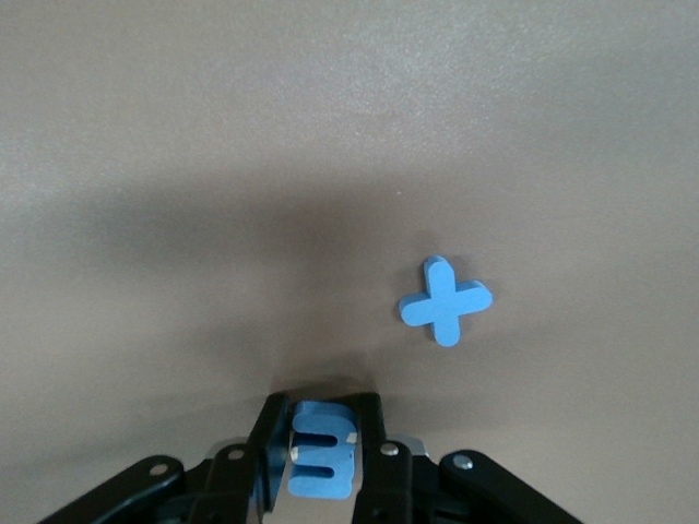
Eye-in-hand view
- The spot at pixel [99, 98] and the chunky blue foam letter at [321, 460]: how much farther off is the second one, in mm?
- 24 mm
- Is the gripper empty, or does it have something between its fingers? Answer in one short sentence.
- The gripper has something between its fingers.
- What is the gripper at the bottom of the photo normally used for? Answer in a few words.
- Picking things up
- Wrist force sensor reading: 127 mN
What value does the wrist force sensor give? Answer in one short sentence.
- The wrist force sensor reads 127 mN.
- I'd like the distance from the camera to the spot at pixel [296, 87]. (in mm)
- 127 mm
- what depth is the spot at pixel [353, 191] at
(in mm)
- 135 mm
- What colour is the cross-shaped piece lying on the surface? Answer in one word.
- Blue
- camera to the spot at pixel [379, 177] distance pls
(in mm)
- 134 mm
